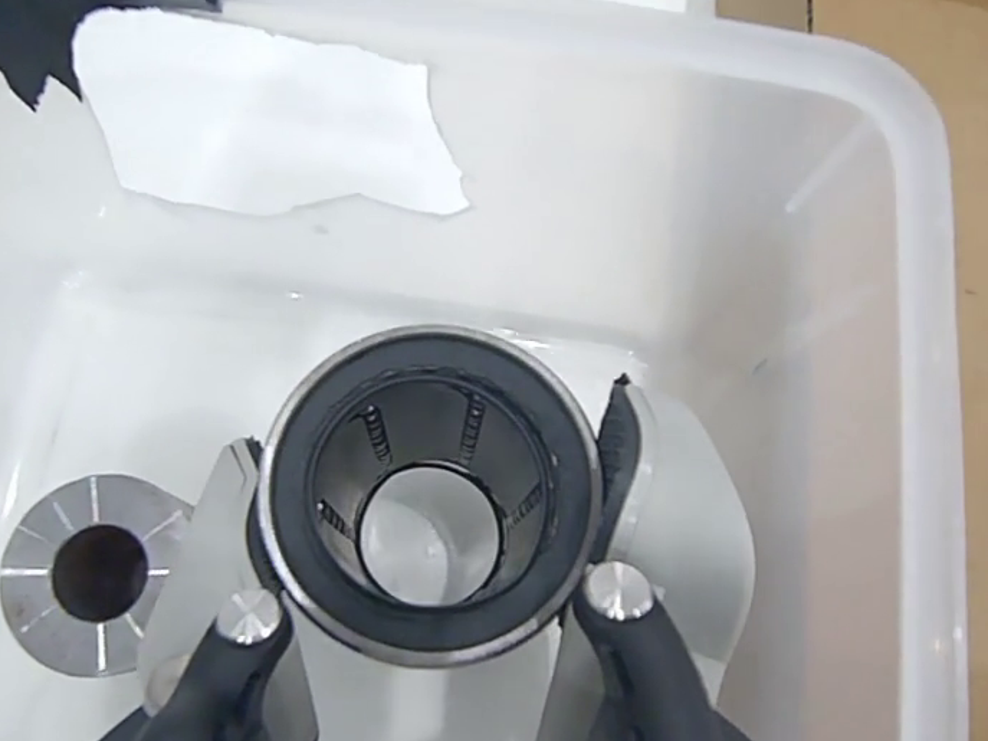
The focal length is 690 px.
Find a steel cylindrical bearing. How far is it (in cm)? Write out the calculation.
Position in the image: (288, 494)
Opposite edges: (259, 497), (600, 497)
Apparent size = 600 - 259 = 341 px
Actual size ≈ 5.1 cm
Depth = focal length · actual size / apparent size = 690 · 5.1 / 341 = 10.3 cm
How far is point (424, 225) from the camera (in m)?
0.16
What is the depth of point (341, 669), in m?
0.17
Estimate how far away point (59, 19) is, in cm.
11.5
